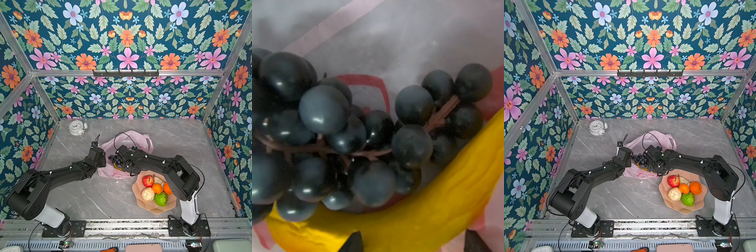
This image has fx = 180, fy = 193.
The depth of the grapes seen at [279, 135] is 3 inches.
The distance from the camera to the spot at [291, 28] exceeds that to the spot at [434, 50] by 1 inch.
Relative to the camera, the spot at [311, 240] sits at a depth of 4 inches.
Along the optical axis, the spot at [376, 33] is offset behind the spot at [264, 112] by 1 inch.
As the crow flies, the spot at [335, 132] to the grapes seen at [279, 135] is 1 inch.
The Euclidean distance from the spot at [376, 33] to the spot at [264, 112] measures 3 inches.
The camera sees the spot at [367, 107] at a depth of 5 inches.
